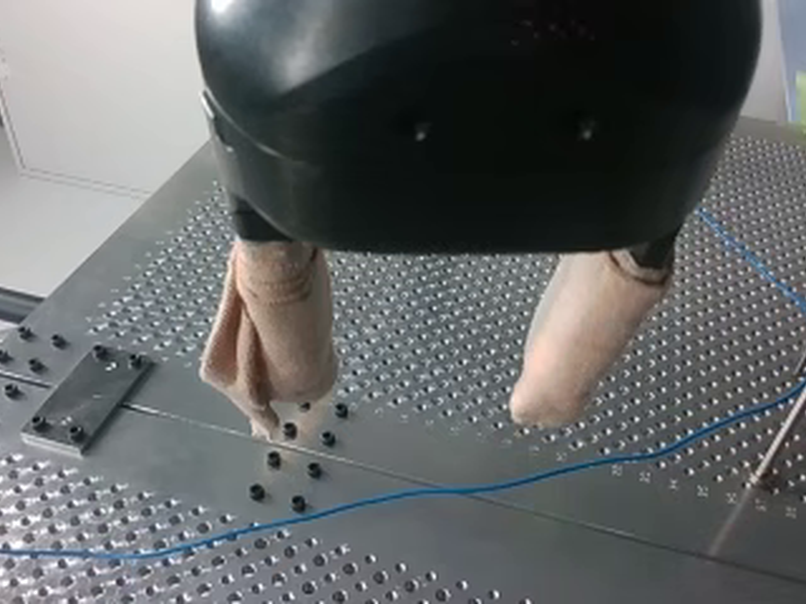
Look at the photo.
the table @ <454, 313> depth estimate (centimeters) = 68.7
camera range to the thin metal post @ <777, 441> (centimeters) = 53.3
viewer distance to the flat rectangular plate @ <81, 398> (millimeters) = 575
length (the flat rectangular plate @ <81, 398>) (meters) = 0.099
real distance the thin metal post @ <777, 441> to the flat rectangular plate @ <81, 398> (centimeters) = 50.2
